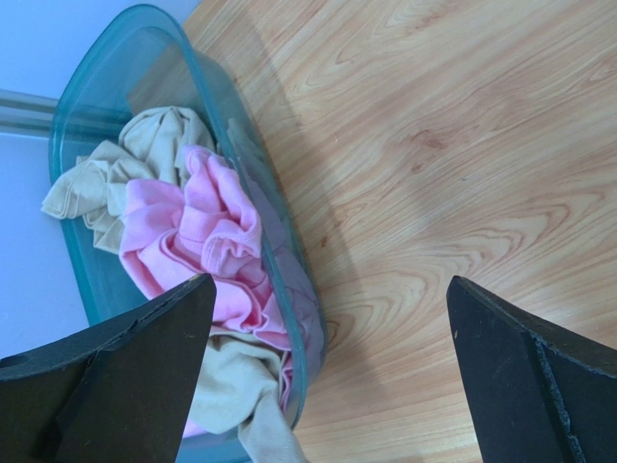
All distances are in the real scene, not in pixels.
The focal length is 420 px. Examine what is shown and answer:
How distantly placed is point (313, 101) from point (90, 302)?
29.4 cm

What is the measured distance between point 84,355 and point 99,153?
0.410m

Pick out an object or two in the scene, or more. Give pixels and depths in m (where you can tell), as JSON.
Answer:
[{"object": "beige shirt", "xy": [143, 145], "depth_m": 0.425}, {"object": "crumpled pink shirt", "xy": [200, 236], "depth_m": 0.257}, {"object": "clear teal bin", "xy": [288, 241]}]

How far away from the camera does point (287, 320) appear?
266mm

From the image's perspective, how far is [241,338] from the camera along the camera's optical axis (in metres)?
0.293

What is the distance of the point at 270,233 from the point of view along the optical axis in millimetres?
305

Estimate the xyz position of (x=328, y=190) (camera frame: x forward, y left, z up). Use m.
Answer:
(0.335, -0.016, 0.033)

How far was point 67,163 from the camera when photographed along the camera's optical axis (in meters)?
0.444

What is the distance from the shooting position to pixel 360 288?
1.056 ft

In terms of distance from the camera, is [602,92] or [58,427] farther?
[602,92]

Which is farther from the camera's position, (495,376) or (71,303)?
(71,303)

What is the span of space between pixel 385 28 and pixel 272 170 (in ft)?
0.476

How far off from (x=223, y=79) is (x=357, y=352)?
9.85 inches

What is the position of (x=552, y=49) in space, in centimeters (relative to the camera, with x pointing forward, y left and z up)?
(23.3, -14.1, 10.5)

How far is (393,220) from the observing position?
301mm

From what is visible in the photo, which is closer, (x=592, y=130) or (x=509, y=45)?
(x=592, y=130)

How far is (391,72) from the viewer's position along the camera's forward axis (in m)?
0.295

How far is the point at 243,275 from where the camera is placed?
0.936 feet
